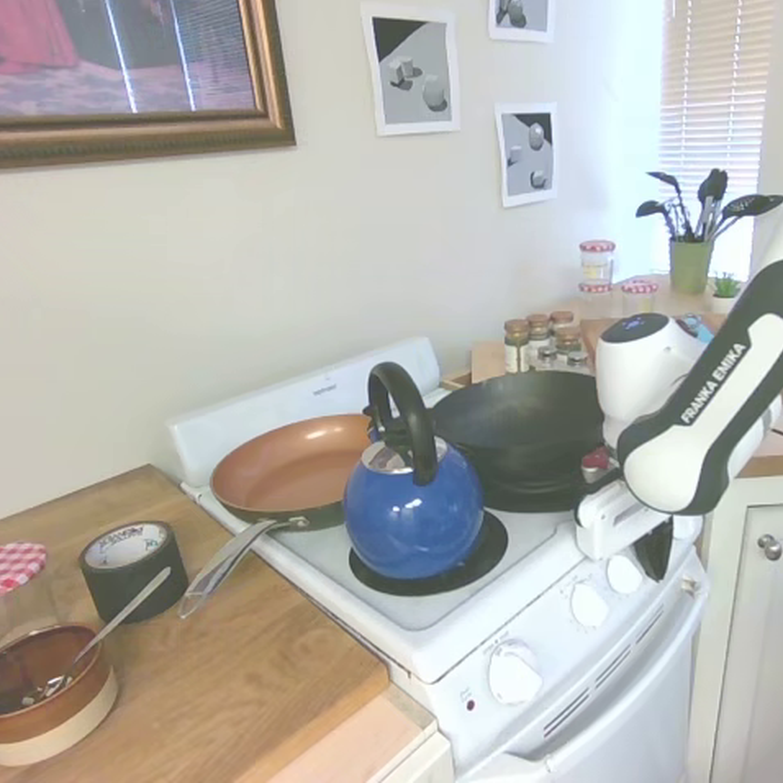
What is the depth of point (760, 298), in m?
0.442
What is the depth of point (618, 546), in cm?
71.5
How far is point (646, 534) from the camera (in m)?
0.747
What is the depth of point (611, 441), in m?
0.683
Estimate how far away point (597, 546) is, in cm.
69.6
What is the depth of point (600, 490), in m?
0.692
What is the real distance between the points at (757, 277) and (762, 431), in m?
0.175
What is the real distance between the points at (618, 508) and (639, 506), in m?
0.037
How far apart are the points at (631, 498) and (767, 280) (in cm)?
32.6
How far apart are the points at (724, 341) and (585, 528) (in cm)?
30.1
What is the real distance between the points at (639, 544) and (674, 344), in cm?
28.0
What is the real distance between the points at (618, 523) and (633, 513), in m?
0.022
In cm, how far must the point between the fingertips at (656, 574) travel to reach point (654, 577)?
1.4
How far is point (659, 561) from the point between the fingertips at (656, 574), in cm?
3.5
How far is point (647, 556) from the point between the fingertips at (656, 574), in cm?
5.2
